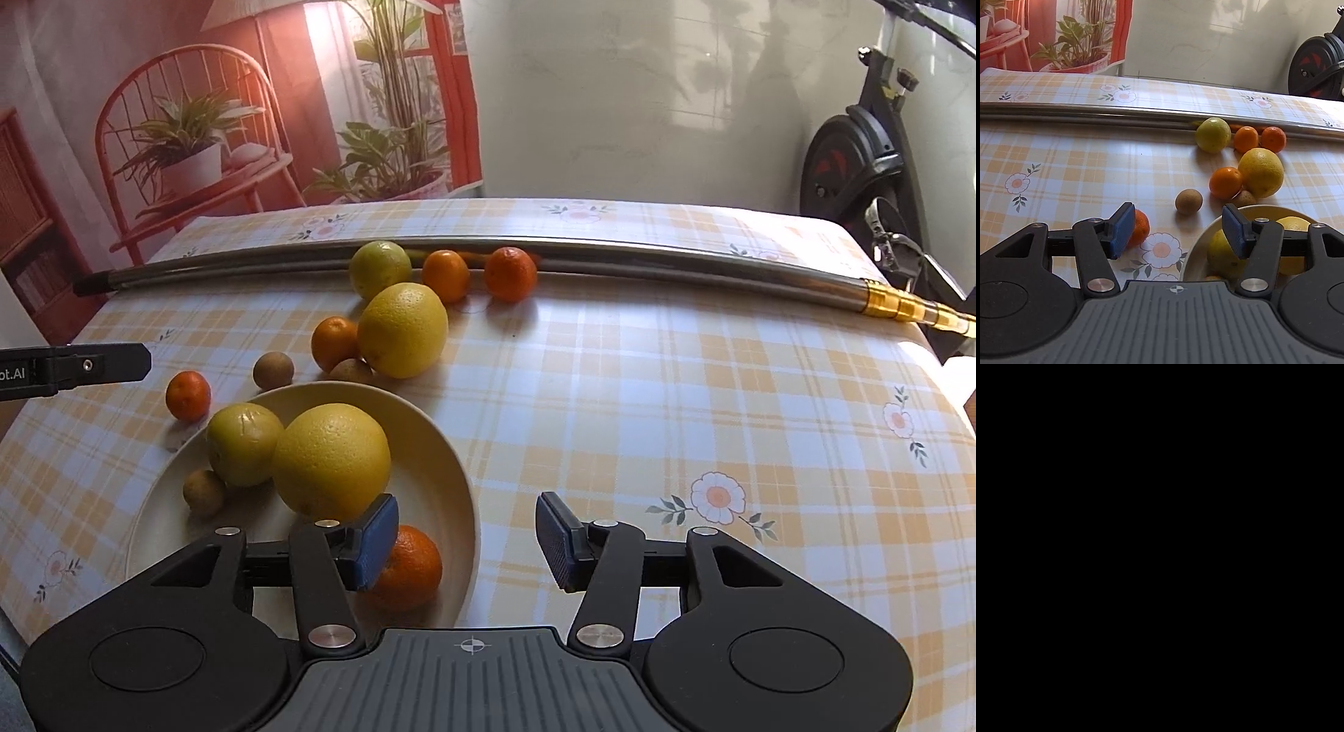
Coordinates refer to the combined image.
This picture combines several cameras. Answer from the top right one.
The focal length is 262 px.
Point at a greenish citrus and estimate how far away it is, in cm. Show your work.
Position in the image: (1213, 135)
Edges: (1199, 147), (1227, 123)
Apparent span = sqrt((1227 - 1199)^2 + (147 - 123)^2) = 37 px
Real span: about 4.9 cm
Depth = focal length * real span / apparent span = 262 * 4.9 / 37 = 34.7 cm
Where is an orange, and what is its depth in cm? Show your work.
Position in the image: (1226, 182)
Edges: (1213, 196), (1238, 170)
Apparent span = sqrt((1238 - 1213)^2 + (196 - 170)^2) = 36 px
Real span: about 4.1 cm
Depth = focal length * real span / apparent span = 262 * 4.1 / 36 = 29.8 cm
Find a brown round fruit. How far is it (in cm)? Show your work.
Position in the image: (1188, 201)
Edges: (1175, 202), (1203, 202)
Apparent span = 1203 - 1175 = 28 px
Real span: about 2.9 cm
Depth = focal length * real span / apparent span = 262 * 2.9 / 28 = 27.1 cm
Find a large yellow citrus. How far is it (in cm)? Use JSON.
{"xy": [1261, 172], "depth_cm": 28.3}
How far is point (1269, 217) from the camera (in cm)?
26.5
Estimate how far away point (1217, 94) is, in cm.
49.6
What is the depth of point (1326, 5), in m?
1.24
